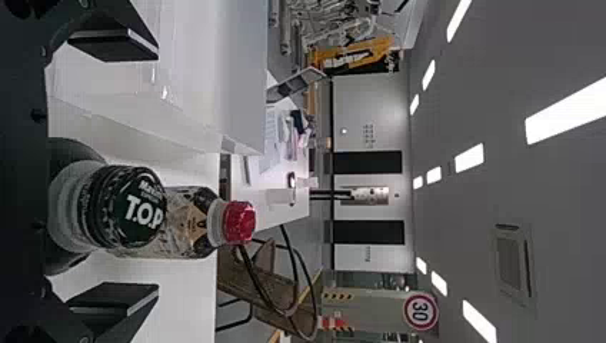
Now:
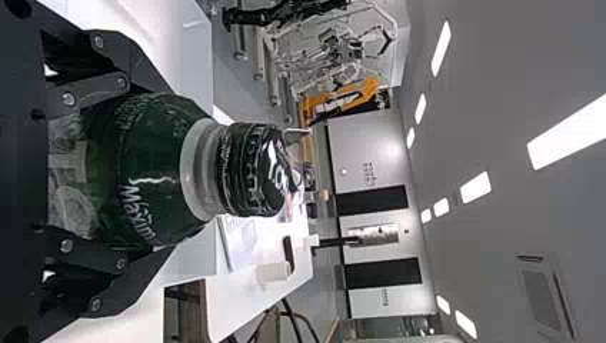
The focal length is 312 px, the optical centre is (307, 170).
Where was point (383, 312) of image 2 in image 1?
[364, 267]
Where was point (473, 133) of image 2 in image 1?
[477, 105]
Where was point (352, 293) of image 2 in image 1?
[337, 247]
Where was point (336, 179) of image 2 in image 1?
[335, 138]
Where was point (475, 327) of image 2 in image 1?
[446, 287]
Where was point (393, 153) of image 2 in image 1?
[395, 118]
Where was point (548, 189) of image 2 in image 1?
[536, 164]
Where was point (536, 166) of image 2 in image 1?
[530, 141]
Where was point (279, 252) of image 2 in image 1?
[284, 184]
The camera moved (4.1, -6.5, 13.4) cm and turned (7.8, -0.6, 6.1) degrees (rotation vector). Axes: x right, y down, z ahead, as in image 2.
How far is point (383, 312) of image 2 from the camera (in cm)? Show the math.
Match in image 1: (364, 267)
Lens distortion: small
Without the rotation = (364, 267) rotated by (-7.8, 0.6, -6.1) degrees = (383, 309)
Disparity in y = 309 - 312 = -3 px, too small to triangulate
Depth by eye ≈ 941.4 cm
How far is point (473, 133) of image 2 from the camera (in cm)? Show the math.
Match in image 1: (477, 105)
Lens distortion: small
Without the rotation = (477, 105) rotated by (-7.8, 0.6, -6.1) degrees = (472, 131)
Disparity in y = 131 - 133 = -2 px, too small to triangulate
Depth by eye ≈ 448.7 cm
